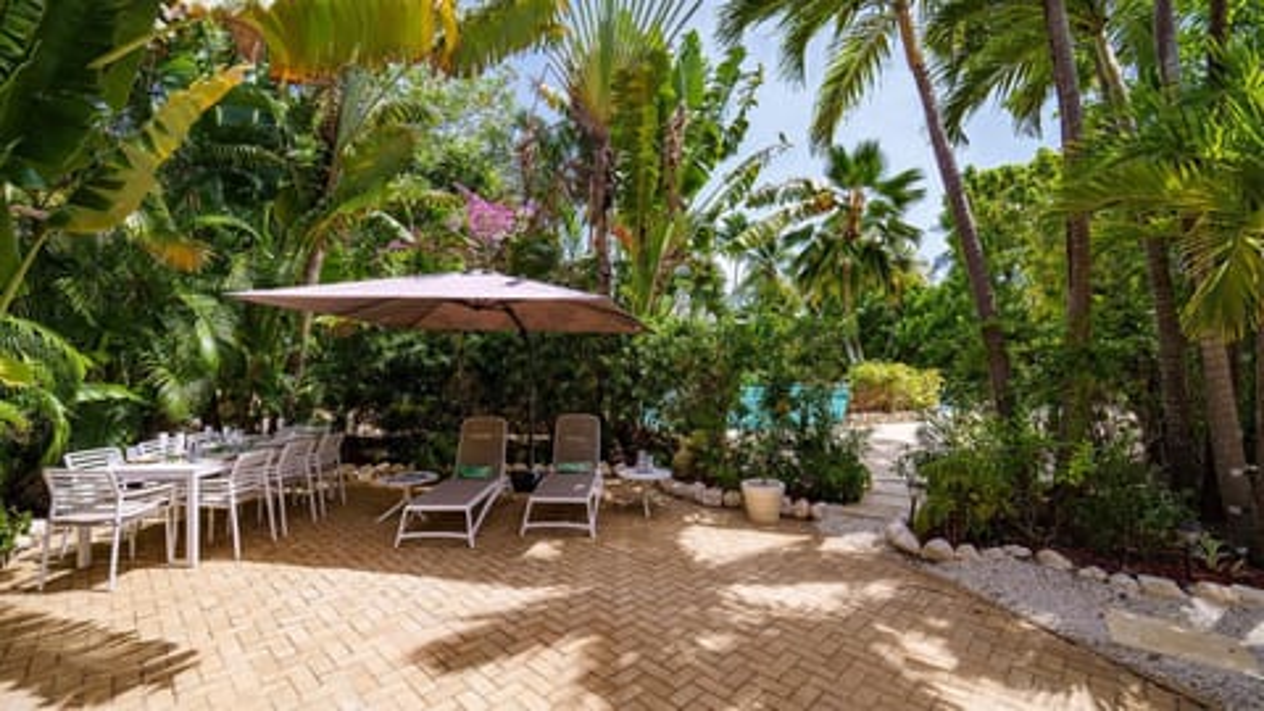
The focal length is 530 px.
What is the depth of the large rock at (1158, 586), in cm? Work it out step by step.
Edges: (1137, 584), (1184, 592)
True span ≈ 38.9 cm
Span in the image = √((1184 − 1137)² + (592 − 584)²) = 48 px
Depth = focal length × true span / span in the image = 530 × 38.9 / 48 = 429.5 cm
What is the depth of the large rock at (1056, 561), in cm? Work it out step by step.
Edges: (1035, 554), (1074, 567)
True span ≈ 37.2 cm
Span in the image = √((1074 − 1035)² + (567 − 554)²) = 41 px
Depth = focal length × true span / span in the image = 530 × 37.2 / 41 = 480.9 cm
